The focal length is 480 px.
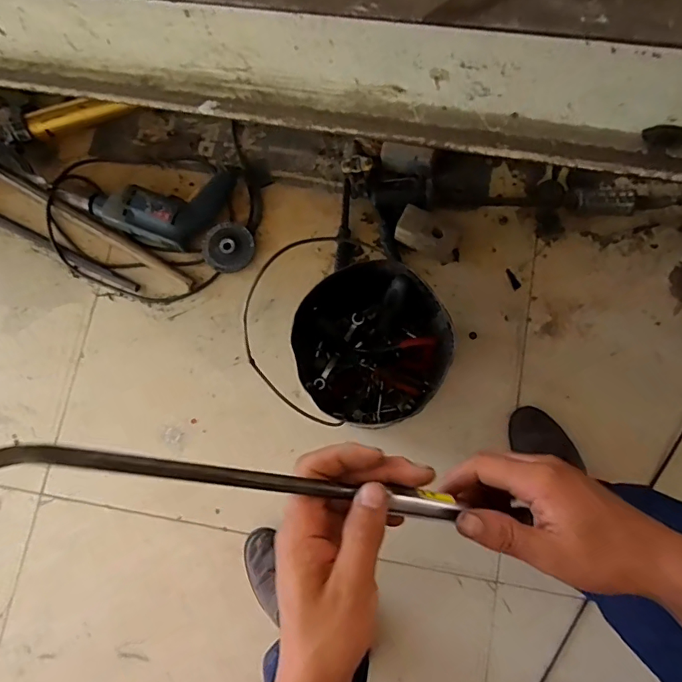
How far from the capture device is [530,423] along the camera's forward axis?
805mm

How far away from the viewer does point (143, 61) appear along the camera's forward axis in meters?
0.532

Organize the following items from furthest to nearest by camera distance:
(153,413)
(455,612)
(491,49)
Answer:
1. (153,413)
2. (455,612)
3. (491,49)

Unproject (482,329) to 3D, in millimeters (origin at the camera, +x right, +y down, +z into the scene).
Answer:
(260, -19, 878)

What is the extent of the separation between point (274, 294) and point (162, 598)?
574mm

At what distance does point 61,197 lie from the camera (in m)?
0.940

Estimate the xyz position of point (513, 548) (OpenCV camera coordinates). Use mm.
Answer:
(106, 127, 285)

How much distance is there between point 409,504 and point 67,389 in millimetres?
816

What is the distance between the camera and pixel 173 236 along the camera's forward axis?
3.010ft

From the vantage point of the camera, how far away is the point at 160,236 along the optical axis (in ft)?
3.031

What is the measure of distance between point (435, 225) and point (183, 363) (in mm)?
525

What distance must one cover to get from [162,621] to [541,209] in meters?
1.028

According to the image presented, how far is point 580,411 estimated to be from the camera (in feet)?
2.724

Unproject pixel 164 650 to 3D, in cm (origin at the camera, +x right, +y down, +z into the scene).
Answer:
(-30.0, 52.9, 80.6)

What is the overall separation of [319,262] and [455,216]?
0.267m

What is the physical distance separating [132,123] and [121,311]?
1.303 ft

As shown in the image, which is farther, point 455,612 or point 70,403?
point 70,403

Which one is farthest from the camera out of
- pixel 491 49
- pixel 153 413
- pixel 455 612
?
pixel 153 413

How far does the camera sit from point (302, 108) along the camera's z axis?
0.503 metres

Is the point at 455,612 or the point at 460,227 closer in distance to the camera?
the point at 455,612

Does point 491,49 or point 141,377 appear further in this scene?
point 141,377

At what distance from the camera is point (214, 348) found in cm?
91.1

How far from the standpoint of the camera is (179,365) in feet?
2.967
